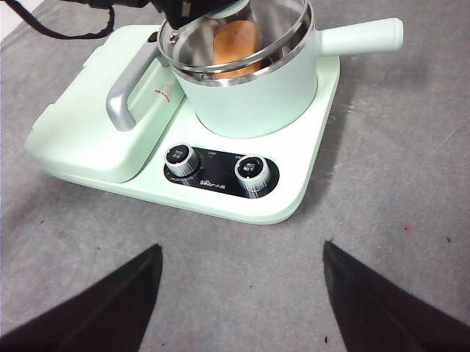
* **remaining stroke from the fingertips to the orange-brown potato at column 236, row 45:** 26.7cm
* **the steamer at column 252, row 92 forward offset from the gripper tips along the tool axis:** 22.0cm
* **Cam-frame TCP up/down to face the orange-brown potato at column 236, row 45:** Up
